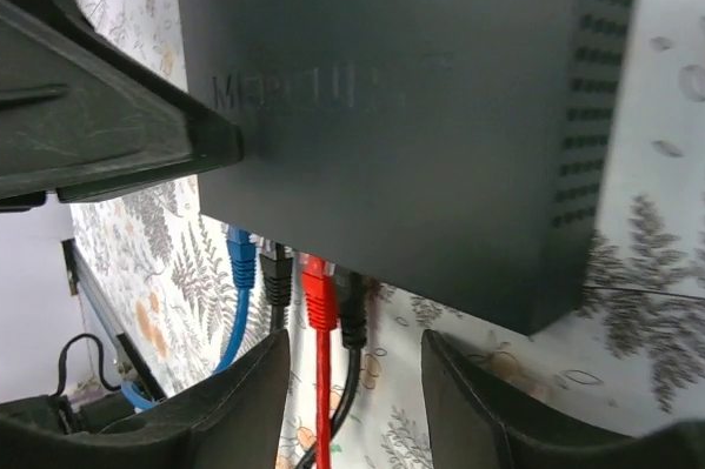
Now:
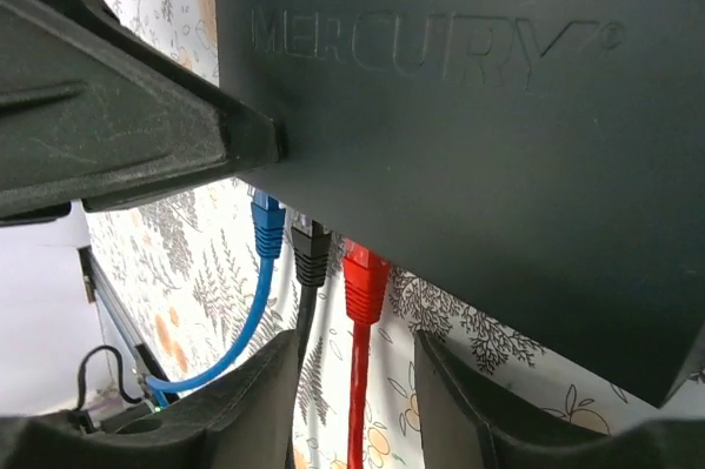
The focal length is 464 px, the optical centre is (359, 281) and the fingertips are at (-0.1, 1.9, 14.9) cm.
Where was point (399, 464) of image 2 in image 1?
[355, 423]
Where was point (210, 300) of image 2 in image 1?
[188, 282]
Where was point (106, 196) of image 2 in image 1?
[83, 186]
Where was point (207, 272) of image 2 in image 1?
[185, 254]
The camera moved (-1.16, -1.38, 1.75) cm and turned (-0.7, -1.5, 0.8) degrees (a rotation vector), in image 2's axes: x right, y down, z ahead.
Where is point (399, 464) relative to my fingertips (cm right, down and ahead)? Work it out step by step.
Match in image 1: (355, 423)
Lens distortion: small
With the camera's turn undone = (355, 423) rotated by (0.7, 1.5, -0.8) degrees = (369, 417)
Shift in y = 417 − 464 = -47 px
Pixels from centre = 417 − 281 = 136 px
Depth = (focal length × move down − pixels from centre × move ahead) ÷ shift = (464 × (-1.38) − 136 × 1.75) ÷ (-47) = (-640.32 − 238) ÷ (-47) = -878.32 ÷ (-47) = 18.7 cm
Right of the camera = (x − centre x) × depth ÷ focal length = (399 − 359) × 18.7 ÷ 464 = 1.6 cm
Down from the camera = (y − centre y) × depth ÷ focal length = (464 − 281) × 18.7 ÷ 464 = 7.4 cm
From the fingertips = (right, down, depth) − fingertips = (1.6, 7.4, 18.7) − (-0.1, 1.9, 14.9) = (1.7, 5.5, 3.8) cm
Is that point where the fingertips would close? no
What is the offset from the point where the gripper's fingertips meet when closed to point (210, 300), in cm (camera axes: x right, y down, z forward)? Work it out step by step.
Match in image 1: (188, 282)
Lens distortion: small
With the camera's turn undone = (188, 282) rotated by (0.7, 1.5, -0.8) degrees = (202, 279)
Shift in y = 279 − 300 = -21 px
Pixels from centre = 279 − 281 = -2 px
Depth = (focal length × move down − pixels from centre × move ahead) ÷ shift = (464 × (-1.38) − (-2) × 1.75) ÷ (-21) = (-640.32 − (-3.5)) ÷ (-21) = -636.82 ÷ (-21) = 30.3 cm
Right of the camera = (x − centre x) × depth ÷ focal length = (210 − 359) × 30.3 ÷ 464 = -9.7 cm
Down from the camera = (y − centre y) × depth ÷ focal length = (300 − 281) × 30.3 ÷ 464 = 1.2 cm
From the fingertips = (right, down, depth) − fingertips = (-9.7, 1.2, 30.3) − (-0.1, 1.9, 14.9) = (-9.6, -0.7, 15.4) cm
Is that point where the fingertips would close? no
